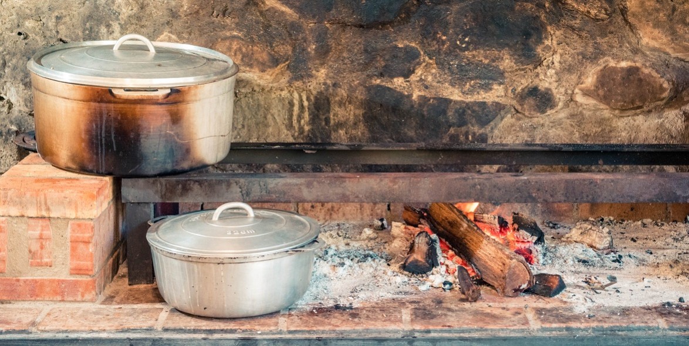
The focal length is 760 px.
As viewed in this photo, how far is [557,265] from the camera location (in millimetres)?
3336

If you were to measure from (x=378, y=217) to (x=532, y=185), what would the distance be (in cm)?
109

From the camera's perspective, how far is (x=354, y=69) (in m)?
3.70

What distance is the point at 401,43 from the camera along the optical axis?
3.65 m

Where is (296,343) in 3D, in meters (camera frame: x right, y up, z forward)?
(-0.16, -0.58, 2.59)

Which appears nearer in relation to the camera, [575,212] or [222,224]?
[222,224]

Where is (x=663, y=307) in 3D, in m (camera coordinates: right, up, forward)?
(1.21, -0.51, 2.88)

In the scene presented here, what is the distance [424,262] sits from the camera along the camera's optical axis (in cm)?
318

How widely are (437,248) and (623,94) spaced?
1.26 m

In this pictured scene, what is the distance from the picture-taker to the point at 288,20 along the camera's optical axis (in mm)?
3611

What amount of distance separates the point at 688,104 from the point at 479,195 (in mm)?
1463

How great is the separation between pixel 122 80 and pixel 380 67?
1.39 metres

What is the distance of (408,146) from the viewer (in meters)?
3.47

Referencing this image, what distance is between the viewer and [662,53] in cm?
371

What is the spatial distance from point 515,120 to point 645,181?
2.92ft

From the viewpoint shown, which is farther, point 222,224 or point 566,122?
point 566,122

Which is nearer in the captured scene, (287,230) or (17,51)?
(287,230)

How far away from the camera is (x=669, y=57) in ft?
12.2

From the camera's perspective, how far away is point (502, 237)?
351cm

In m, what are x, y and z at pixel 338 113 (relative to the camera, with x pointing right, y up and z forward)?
(-0.03, 0.30, 3.77)

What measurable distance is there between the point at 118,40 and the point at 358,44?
1.19 meters
